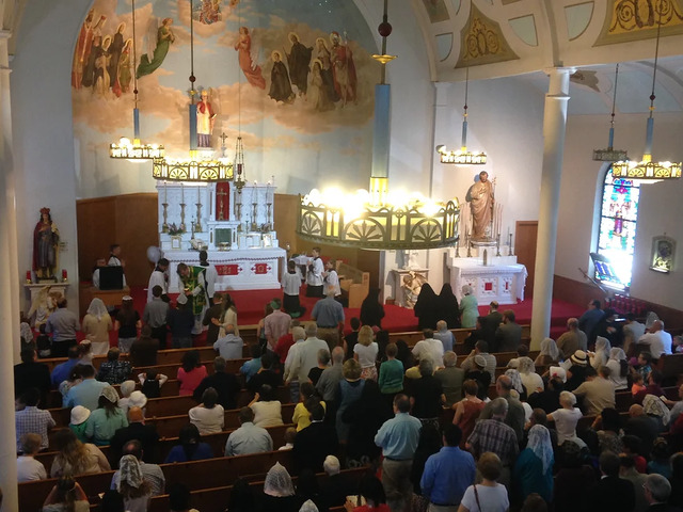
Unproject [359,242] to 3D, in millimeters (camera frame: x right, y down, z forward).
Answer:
(107, -81, 4473)

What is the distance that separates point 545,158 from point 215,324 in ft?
20.7

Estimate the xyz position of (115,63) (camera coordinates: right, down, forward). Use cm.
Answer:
(-514, -439, 1684)

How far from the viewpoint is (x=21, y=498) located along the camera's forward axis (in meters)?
6.71

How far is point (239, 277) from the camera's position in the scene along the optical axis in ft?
58.4

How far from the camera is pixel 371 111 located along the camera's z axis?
18.8m

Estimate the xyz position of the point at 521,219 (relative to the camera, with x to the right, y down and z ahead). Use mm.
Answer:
(4527, -927, 18609)

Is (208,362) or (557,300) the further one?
(557,300)

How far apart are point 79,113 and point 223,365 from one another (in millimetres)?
10030

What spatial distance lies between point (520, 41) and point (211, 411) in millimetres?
9067

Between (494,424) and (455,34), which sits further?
(455,34)

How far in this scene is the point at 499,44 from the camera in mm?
14070

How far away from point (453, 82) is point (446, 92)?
258 millimetres

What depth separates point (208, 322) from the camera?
1258 centimetres

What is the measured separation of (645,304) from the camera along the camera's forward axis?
636 inches

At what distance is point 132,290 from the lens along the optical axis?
17.5 metres

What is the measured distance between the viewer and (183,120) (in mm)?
18906

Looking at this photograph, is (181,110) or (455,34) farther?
(181,110)

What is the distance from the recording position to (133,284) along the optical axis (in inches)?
717

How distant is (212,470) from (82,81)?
11.7m

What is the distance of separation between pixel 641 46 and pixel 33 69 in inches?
415

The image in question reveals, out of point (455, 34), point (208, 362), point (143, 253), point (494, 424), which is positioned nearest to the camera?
point (494, 424)

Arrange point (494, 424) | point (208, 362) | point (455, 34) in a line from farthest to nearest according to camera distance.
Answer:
point (455, 34) → point (208, 362) → point (494, 424)
